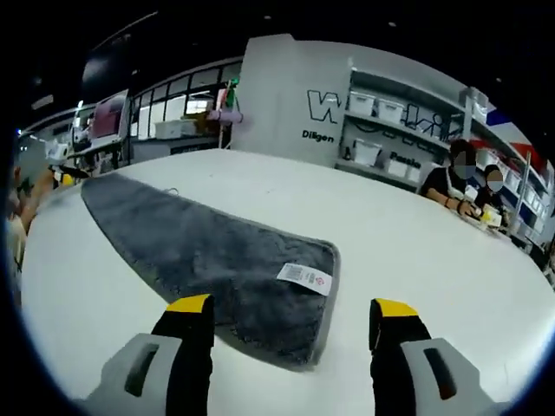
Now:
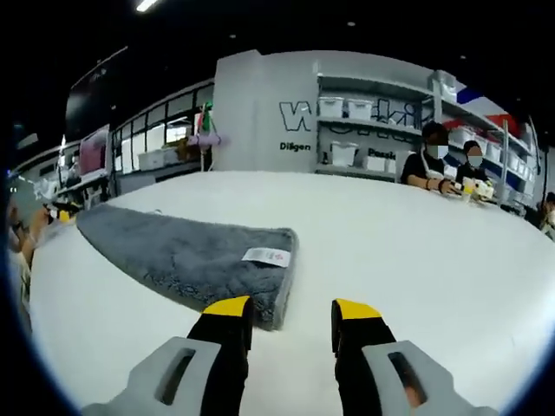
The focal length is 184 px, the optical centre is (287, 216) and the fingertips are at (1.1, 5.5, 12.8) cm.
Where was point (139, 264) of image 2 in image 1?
[149, 263]
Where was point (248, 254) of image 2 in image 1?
[284, 271]
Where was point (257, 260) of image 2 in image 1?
[294, 282]
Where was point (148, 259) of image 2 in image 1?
[161, 258]
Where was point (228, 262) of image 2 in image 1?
[259, 278]
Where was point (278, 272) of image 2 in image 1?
[318, 302]
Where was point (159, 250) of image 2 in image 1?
[174, 246]
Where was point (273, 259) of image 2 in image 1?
[314, 283]
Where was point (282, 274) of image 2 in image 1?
[322, 304]
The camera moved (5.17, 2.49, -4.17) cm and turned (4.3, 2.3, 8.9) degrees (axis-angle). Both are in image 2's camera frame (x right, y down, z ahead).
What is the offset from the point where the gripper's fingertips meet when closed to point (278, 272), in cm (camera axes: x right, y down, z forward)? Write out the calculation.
In image 1: (318, 302)
Lens distortion: too large to triangulate
Depth ≈ 18.9 cm
Right of the camera = (x - centre x) × depth / focal length = (278 - 287) × 18.9 / 184 = -0.9 cm
Down from the camera = (y - centre y) × depth / focal length = (272 - 216) × 18.9 / 184 = 5.8 cm
Offset = (right, down, depth) - fingertips = (-0.9, 5.8, 18.9) - (1.1, 5.5, 12.8) = (-2.0, 0.3, 6.1) cm
Would closing now pinch that exact spot? no
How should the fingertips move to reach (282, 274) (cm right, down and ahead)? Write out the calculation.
In image 1: (322, 304)
Lens distortion: too large to triangulate
Depth ≈ 18.6 cm
Right of the camera ≈ -0.6 cm
Down from the camera ≈ 6.0 cm
Offset = (right, down, depth) - fingertips = (-0.6, 6.0, 18.6) - (1.1, 5.5, 12.8) = (-1.7, 0.5, 5.8) cm
Would closing now pinch that exact spot? no
